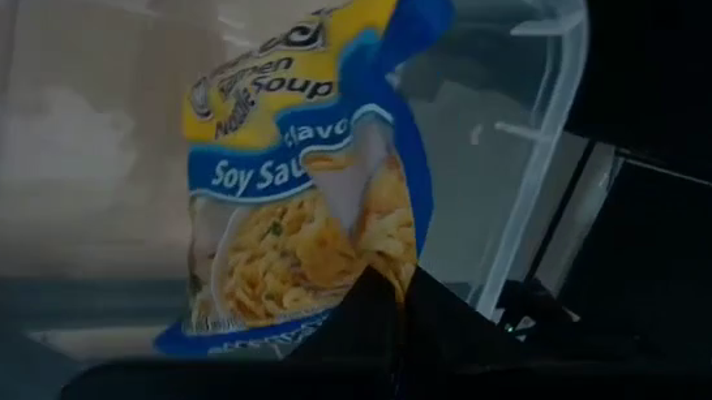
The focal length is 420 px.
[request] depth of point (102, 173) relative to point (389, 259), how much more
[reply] Roughly 12.8 cm.
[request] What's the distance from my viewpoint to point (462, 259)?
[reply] It's 38.0 cm away.
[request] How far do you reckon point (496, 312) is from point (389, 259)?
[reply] Roughly 38.2 cm.
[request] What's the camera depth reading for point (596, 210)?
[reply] Roughly 220.4 cm from the viewpoint.
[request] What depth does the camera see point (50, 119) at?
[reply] About 19.9 cm.
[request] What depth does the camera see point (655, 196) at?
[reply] About 202.8 cm.
